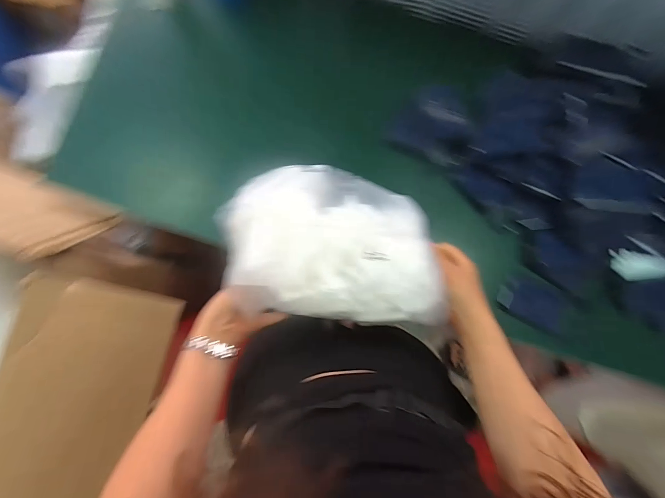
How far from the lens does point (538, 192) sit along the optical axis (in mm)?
576

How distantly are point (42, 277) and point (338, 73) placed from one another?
0.695 metres

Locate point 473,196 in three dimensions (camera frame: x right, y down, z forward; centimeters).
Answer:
(26.8, -10.1, 61.9)

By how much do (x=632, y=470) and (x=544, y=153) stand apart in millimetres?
768

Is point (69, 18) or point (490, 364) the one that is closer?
point (490, 364)

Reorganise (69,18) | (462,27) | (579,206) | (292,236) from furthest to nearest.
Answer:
(69,18), (462,27), (579,206), (292,236)

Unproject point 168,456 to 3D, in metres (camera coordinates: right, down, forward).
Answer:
(-0.171, 0.216, 0.339)

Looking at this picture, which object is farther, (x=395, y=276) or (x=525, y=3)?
(x=525, y=3)

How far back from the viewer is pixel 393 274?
0.404 m

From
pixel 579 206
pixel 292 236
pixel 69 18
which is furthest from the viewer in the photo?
pixel 69 18

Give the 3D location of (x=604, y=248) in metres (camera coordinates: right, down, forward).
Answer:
(0.484, 0.000, 0.578)

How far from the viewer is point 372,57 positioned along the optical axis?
728 mm

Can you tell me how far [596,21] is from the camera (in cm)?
56.0

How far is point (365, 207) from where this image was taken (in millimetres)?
434

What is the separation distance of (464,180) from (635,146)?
1.039 feet

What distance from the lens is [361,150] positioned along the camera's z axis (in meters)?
0.802

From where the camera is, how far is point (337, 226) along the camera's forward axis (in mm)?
397

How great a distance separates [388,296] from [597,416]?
0.806m

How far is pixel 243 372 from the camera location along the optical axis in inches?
21.07

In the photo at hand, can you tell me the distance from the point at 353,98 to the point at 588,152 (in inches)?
19.29

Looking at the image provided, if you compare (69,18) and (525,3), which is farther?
(69,18)

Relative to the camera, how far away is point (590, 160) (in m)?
0.609

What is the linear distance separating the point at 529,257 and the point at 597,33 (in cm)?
40.6
